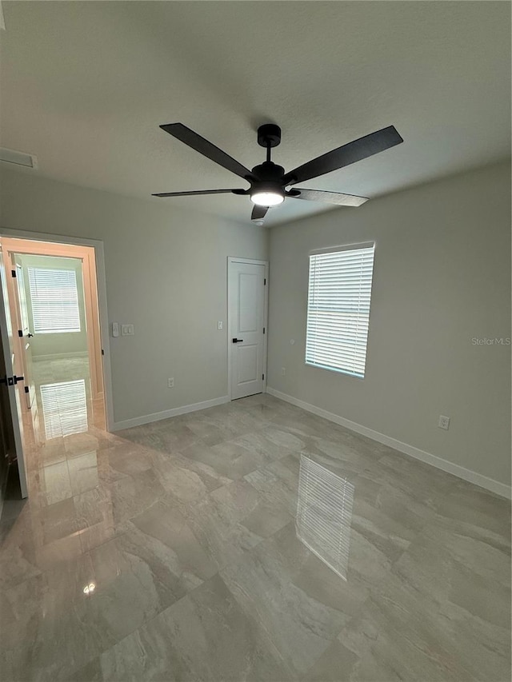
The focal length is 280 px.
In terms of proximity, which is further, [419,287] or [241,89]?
[419,287]

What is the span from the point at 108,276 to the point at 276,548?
9.84ft

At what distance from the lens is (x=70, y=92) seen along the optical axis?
4.98 ft

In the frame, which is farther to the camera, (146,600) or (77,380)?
(77,380)

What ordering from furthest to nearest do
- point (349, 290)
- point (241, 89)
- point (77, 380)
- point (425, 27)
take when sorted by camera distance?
point (77, 380), point (349, 290), point (241, 89), point (425, 27)

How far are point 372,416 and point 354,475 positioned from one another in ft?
2.88

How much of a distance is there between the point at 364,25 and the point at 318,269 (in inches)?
106

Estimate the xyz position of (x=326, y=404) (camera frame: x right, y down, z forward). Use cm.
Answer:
(95, 86, 378)

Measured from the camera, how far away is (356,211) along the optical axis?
322 centimetres

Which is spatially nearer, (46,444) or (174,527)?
(174,527)

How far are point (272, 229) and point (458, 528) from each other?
160 inches

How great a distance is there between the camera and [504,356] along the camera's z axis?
2.31m

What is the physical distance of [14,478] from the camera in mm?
2465

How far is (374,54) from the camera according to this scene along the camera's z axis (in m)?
1.26

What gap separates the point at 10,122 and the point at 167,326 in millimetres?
2228

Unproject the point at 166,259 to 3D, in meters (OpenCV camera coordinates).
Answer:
(-1.11, -1.01, 3.47)

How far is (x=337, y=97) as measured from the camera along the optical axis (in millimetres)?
1534

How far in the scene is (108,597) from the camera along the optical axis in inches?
58.9

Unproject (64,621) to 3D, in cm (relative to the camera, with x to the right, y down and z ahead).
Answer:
(-94, 137, 138)

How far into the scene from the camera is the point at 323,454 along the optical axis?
9.62 feet

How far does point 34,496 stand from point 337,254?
3830mm

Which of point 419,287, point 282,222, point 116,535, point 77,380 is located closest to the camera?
point 116,535

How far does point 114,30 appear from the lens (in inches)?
46.0
